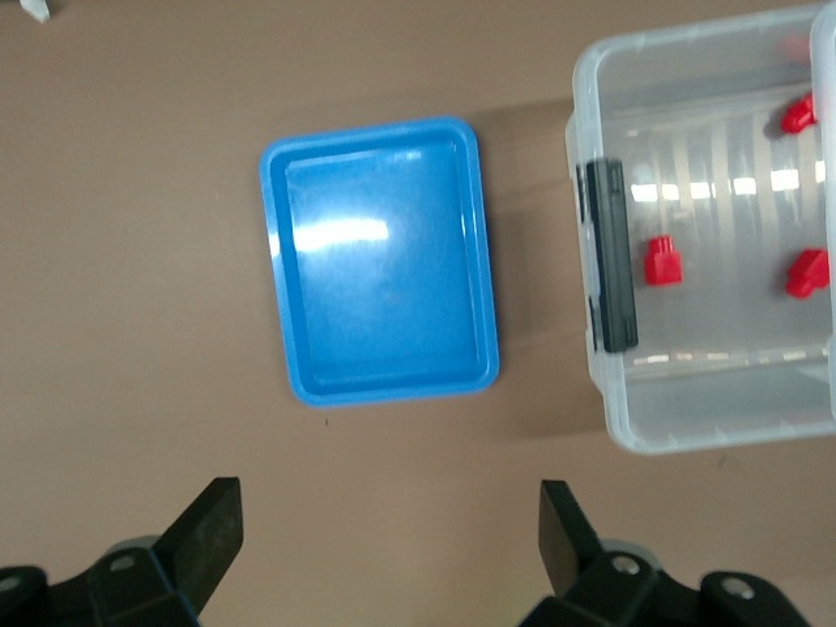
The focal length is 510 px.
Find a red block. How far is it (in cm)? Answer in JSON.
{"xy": [807, 273], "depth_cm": 59.4}
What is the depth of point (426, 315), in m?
0.650
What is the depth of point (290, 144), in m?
0.604
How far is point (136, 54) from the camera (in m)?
0.627
